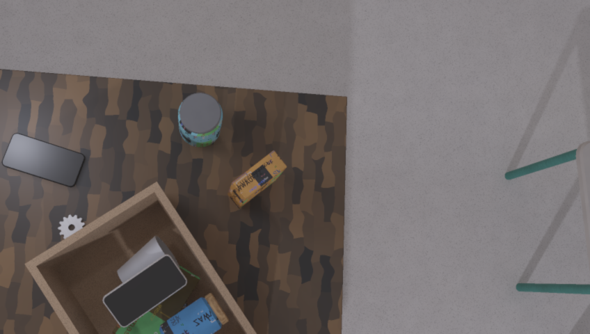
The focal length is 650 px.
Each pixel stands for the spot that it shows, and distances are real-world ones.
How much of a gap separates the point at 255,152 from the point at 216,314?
358mm

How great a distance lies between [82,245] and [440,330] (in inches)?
51.78

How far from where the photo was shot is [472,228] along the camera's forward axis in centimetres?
218.8

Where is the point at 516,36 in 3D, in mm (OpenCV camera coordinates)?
(802, -472, 2336)

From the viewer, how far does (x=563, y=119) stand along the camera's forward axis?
2.309m

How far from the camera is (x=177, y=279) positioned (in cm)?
118.0

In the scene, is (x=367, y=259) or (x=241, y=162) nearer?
(x=241, y=162)

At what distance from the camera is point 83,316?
1.210 metres

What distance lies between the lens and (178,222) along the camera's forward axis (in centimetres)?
114.8

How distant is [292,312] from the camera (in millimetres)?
1320

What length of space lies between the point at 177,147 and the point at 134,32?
3.035 feet

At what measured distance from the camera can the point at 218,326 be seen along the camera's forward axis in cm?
118.1

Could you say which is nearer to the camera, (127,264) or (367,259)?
(127,264)

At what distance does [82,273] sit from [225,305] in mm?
288

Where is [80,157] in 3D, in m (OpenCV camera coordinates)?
(-0.432, -0.019, 1.299)

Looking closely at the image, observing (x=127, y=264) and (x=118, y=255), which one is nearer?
(x=127, y=264)

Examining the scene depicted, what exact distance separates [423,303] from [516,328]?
333 millimetres

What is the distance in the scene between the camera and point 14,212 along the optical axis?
1.270 meters

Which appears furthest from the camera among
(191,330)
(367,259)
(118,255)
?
(367,259)

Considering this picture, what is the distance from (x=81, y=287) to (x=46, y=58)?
3.481 ft

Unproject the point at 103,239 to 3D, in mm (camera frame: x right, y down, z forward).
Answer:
(-381, 143, 1284)

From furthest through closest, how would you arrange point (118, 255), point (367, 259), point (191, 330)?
1. point (367, 259)
2. point (118, 255)
3. point (191, 330)

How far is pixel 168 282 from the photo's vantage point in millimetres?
1176
